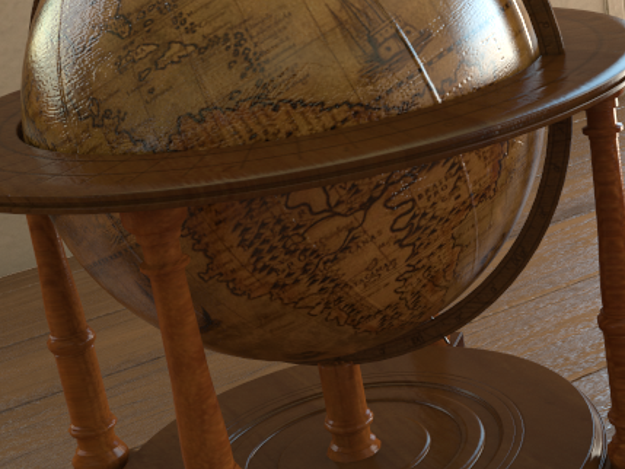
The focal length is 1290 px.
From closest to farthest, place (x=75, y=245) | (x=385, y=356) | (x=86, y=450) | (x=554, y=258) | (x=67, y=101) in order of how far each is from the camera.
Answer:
(x=67, y=101) < (x=75, y=245) < (x=385, y=356) < (x=86, y=450) < (x=554, y=258)

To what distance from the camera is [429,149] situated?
5.69 ft

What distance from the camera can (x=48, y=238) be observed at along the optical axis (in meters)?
2.58

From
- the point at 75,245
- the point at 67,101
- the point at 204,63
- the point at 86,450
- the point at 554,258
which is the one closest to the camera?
the point at 204,63

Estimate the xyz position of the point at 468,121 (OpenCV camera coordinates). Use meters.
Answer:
(0.22, -0.16, 1.79)

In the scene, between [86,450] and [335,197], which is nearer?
[335,197]

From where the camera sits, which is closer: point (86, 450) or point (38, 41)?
point (38, 41)

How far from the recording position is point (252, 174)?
1.73m

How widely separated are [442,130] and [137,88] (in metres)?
0.47

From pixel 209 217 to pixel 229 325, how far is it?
8.9 inches

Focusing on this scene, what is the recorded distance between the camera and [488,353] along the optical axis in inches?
112

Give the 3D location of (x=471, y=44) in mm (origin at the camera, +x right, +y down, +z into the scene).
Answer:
(245, -294, 1979)

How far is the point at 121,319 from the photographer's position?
4180 mm

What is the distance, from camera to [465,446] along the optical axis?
2460 millimetres

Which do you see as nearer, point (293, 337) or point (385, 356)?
point (293, 337)

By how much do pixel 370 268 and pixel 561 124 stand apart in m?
0.44

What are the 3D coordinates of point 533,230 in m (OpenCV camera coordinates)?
(0.39, -0.01, 2.25)

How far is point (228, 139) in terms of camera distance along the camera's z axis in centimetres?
189

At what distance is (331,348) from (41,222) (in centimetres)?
71

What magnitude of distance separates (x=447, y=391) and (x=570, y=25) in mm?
830

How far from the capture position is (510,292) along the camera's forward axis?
3801 millimetres

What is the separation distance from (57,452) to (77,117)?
1.55m

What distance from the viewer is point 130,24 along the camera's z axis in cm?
194
